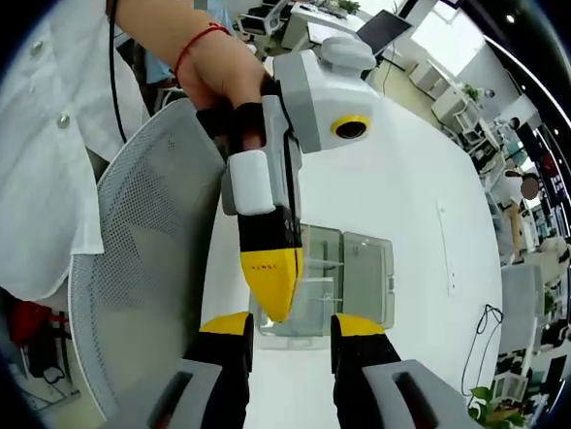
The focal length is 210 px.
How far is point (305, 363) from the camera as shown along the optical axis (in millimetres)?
256

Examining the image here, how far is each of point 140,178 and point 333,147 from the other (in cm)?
21.1

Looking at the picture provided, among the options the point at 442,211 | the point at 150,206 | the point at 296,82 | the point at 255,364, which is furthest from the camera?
the point at 442,211

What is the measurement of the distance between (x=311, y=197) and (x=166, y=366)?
357 millimetres

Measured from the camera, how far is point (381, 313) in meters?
0.295

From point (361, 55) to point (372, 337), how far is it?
162mm

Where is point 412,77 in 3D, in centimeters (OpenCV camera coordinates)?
(271.6, -305.6, 308.2)

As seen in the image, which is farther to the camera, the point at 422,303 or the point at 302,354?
the point at 422,303

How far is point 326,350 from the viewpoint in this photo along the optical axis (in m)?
0.271

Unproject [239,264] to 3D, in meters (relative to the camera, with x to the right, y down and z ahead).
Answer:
(-0.068, 0.074, 0.294)

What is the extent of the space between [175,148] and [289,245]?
0.216m

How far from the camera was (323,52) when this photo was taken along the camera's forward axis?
0.101 meters

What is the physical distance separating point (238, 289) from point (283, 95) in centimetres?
25.8

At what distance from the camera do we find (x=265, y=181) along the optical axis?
0.330 ft

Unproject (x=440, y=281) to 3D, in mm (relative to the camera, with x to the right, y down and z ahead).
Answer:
(387, 165, 384)

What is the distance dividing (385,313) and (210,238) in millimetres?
327

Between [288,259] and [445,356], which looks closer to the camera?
[288,259]

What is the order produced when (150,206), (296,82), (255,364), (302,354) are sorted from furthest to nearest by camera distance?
(302,354), (255,364), (150,206), (296,82)

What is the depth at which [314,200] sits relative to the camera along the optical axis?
1.214 feet

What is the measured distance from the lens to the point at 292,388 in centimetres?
23.3

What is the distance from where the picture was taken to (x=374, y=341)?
6.8 cm

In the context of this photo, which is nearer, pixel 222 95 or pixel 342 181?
pixel 222 95

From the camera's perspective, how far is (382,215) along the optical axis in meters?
0.402
